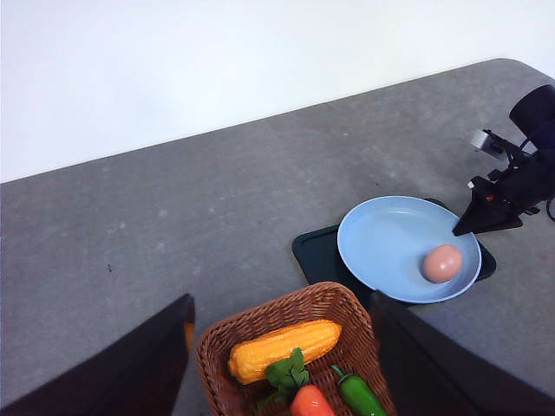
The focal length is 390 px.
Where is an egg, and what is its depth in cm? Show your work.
Pixel: (442, 264)
Endpoints: (430, 279), (455, 247)
Apparent size = sqrt((455 - 430)^2 + (279 - 247)^2) = 41 px
True size: about 6.1 cm
Distance = focal length * true size / apparent size = 390 * 6.1 / 41 = 58.0 cm
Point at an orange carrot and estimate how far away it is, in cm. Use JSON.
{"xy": [309, 403], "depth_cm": 40.8}
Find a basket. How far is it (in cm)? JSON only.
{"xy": [326, 299], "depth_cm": 49.8}
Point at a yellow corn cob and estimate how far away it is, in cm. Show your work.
Pixel: (315, 337)
Endpoints: (229, 369), (341, 328)
Apparent size = sqrt((341 - 229)^2 + (369 - 328)^2) = 119 px
True size: about 14.1 cm
Distance = focal length * true size / apparent size = 390 * 14.1 / 119 = 46.2 cm
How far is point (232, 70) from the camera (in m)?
0.795
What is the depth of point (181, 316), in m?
0.108
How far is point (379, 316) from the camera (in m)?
0.115
